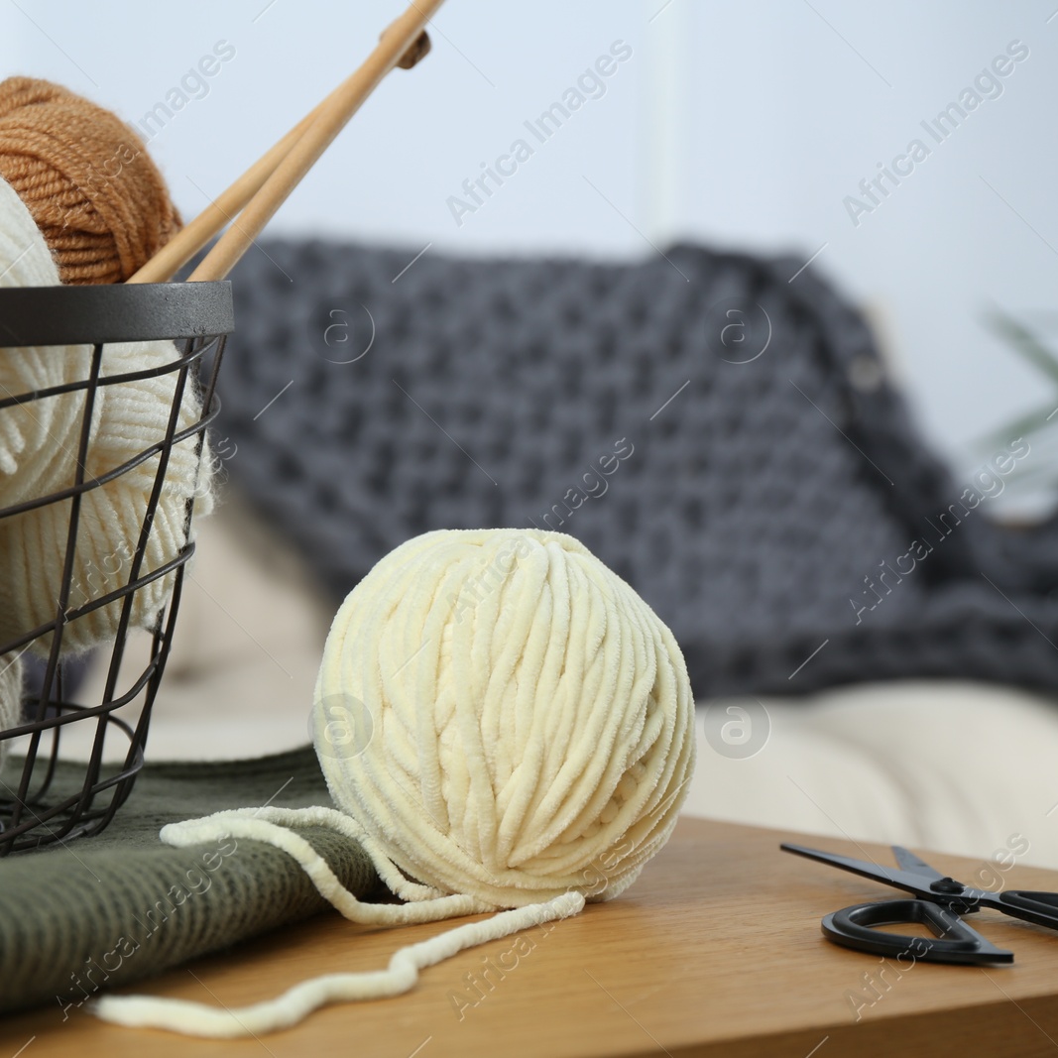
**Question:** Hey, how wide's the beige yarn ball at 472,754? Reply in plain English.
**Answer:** About 10.3 cm, judging by the image.

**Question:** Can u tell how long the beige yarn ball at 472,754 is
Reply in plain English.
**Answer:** Somewhere around 16.2 cm.

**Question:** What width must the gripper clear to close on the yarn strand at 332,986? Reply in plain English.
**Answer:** Roughly 0.6 cm.

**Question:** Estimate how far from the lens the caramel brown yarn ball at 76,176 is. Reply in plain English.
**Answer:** Looks like 52.7 cm.

